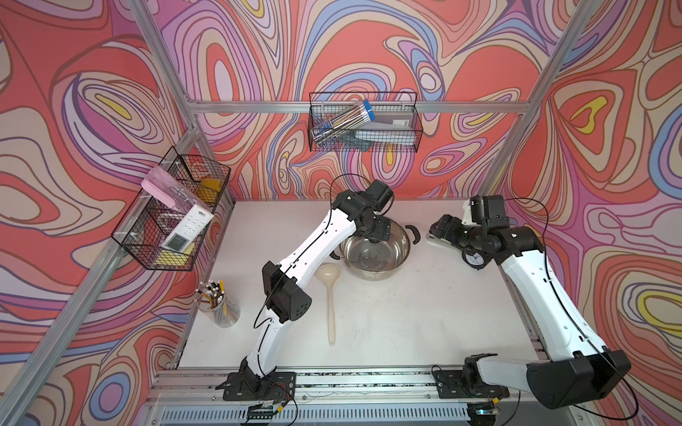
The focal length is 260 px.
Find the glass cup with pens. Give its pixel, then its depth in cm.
(213, 293), 75.0 cm
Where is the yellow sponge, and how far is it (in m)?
(171, 257), 0.652 m
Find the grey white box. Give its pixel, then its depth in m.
(388, 128), 0.896 m
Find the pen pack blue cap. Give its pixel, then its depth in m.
(362, 113), 0.790 m
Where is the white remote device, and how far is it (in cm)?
(196, 220), 69.5 cm
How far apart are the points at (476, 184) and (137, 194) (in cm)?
127.6
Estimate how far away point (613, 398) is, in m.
0.65
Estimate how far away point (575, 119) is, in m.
0.75
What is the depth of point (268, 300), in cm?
57.0
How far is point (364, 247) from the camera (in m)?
1.03
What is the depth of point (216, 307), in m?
0.76
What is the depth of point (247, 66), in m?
0.83
